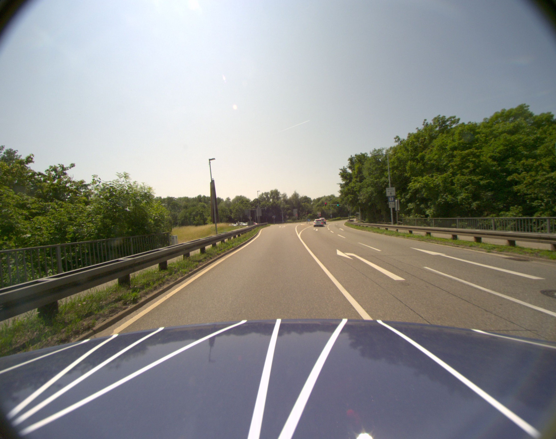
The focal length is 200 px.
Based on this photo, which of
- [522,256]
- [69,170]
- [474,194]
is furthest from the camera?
[474,194]

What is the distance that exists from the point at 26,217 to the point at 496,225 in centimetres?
2231

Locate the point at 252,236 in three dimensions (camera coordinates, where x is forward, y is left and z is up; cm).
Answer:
(1663, 226, -127)

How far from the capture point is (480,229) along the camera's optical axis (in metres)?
13.4

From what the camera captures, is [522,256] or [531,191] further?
[531,191]

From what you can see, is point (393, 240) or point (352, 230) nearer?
point (393, 240)

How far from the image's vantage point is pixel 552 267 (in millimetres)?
5714

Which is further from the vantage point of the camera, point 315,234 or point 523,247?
point 315,234

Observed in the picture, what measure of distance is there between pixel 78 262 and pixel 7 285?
1.74m

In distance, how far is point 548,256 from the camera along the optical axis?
629 centimetres

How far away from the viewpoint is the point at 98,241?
7.20 meters

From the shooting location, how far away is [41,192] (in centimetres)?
920

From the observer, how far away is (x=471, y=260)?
7.10 m

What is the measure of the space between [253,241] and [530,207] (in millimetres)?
18941

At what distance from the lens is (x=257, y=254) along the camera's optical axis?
925cm

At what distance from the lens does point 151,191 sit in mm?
8975

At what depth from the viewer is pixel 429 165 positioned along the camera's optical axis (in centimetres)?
2077

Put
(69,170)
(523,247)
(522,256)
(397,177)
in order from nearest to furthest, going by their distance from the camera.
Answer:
(522,256) < (523,247) < (69,170) < (397,177)

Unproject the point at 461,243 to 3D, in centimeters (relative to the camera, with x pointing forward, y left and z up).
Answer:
(959, -898, -108)

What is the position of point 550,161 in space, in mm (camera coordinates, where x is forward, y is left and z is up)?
(12675, -17587, 3922)

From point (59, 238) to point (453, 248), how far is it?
16.1m

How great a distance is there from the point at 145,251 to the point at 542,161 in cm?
2448

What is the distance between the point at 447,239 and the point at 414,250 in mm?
4574
